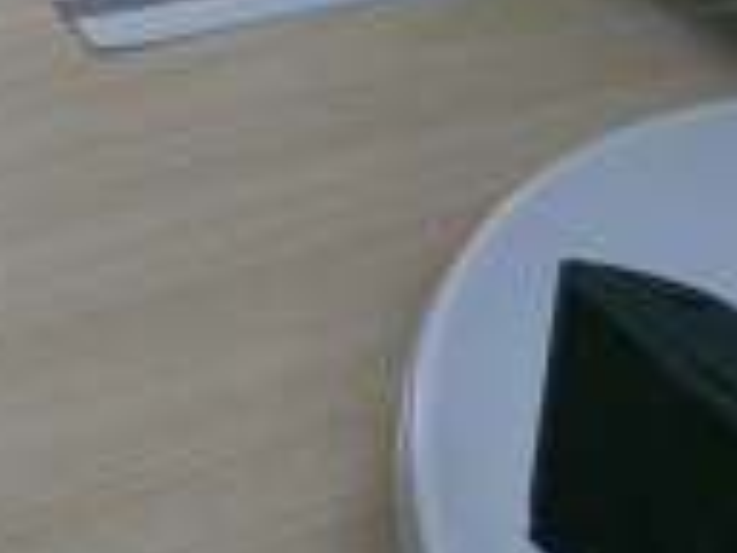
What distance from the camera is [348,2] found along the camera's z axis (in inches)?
11.67

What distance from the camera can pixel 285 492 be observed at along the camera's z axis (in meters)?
0.184

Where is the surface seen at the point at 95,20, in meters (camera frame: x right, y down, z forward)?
(-0.062, -0.058, 0.277)

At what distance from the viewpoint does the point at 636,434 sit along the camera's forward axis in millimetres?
96

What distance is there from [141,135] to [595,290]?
0.525ft

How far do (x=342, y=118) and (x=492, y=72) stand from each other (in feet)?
0.127

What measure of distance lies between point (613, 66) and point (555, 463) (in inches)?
7.65

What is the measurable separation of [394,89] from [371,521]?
0.115 m

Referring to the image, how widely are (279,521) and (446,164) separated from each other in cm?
9.6

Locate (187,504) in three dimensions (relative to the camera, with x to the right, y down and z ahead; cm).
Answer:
(-2.6, 3.3, 17.8)

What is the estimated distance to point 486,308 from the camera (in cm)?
18.6

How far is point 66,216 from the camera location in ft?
0.732

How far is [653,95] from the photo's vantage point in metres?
0.281

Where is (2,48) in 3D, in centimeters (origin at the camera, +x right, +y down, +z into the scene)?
(-7.9, -5.0, 26.3)

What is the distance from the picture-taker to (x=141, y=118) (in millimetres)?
249

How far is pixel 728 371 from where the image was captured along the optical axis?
0.295ft

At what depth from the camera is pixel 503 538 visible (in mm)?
164

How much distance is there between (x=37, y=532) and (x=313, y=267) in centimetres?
7.4
